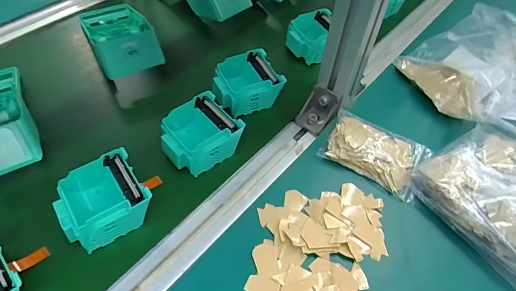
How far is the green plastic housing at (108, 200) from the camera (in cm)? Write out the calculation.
Endpoints: (64, 234), (148, 189)
Physical size ≈ 9.5 cm
Apparent size = √((148 − 64)² + (234 − 189)²) = 95 px
Focal length ≈ 350 px
Distance from the camera = focal length × physical size ÷ apparent size = 350 × 9.5 ÷ 95 = 35.0 cm
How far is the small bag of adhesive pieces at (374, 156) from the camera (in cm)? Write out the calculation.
Endpoints: (319, 148), (412, 199)
Physical size ≈ 12.2 cm
Apparent size = √((412 − 319)² + (199 − 148)²) = 106 px
Distance from the camera = focal length × physical size ÷ apparent size = 350 × 12.2 ÷ 106 = 40.3 cm
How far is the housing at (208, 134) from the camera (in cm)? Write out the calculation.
Endpoints: (172, 163), (242, 120)
Physical size ≈ 9.4 cm
Apparent size = √((242 − 172)² + (163 − 120)²) = 82 px
Distance from the camera = focal length × physical size ÷ apparent size = 350 × 9.4 ÷ 82 = 40.1 cm
